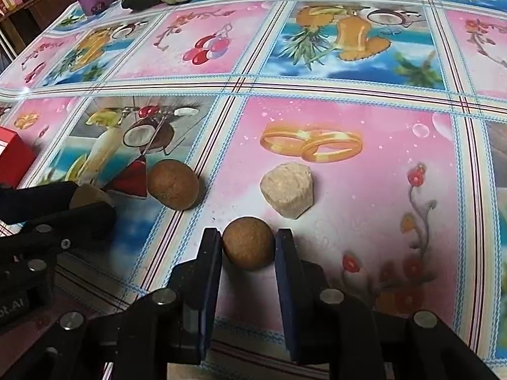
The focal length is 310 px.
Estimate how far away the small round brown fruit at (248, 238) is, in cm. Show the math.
True size ~ 2.1 cm
Endpoints: (248, 216), (248, 271)
Apparent size = 271 - 216 = 55 px
Distance = focal length * true size / apparent size = 310 * 2.1 / 55 = 11.8 cm
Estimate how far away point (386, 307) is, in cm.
9.8
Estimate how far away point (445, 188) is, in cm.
12.0
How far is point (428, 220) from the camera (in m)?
0.114
